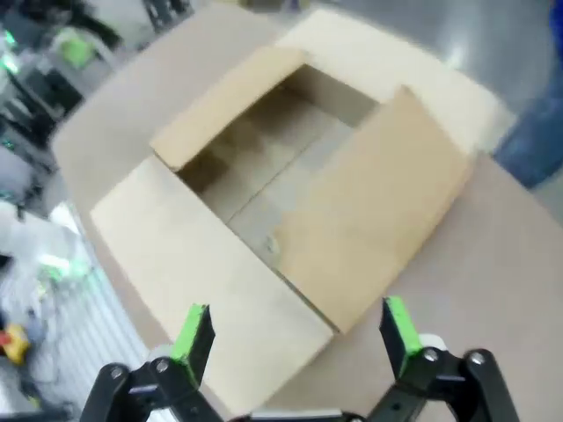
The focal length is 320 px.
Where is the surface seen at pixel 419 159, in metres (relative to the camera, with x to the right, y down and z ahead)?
(0.143, -0.063, 0.307)

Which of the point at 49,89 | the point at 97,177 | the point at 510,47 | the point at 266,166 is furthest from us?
the point at 49,89

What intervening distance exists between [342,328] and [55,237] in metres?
0.664

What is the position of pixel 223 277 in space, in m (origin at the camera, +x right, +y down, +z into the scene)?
(-0.062, 0.061, 0.334)

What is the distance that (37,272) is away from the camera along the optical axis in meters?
0.568

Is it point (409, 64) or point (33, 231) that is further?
point (33, 231)

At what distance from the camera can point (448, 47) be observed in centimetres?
161.5

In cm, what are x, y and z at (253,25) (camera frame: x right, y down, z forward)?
(-6.4, -44.2, 62.9)

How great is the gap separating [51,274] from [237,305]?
1.845ft

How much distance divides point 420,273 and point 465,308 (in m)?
0.082

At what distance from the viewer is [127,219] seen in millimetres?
381

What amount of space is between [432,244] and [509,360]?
20.6 centimetres

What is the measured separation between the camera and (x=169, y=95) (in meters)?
0.597

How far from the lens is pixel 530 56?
145.5 centimetres

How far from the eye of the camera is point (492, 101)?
0.345m

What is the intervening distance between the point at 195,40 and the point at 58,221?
1.875 feet

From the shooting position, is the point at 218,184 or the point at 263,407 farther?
the point at 218,184

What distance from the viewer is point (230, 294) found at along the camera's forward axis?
12.81 inches

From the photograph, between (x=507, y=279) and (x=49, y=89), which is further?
(x=49, y=89)

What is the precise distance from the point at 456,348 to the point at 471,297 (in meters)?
0.072

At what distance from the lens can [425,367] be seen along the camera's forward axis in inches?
3.48

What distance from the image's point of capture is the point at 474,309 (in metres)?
0.362

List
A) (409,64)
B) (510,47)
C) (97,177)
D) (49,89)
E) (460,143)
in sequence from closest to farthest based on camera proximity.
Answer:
(460,143) → (409,64) → (97,177) → (510,47) → (49,89)
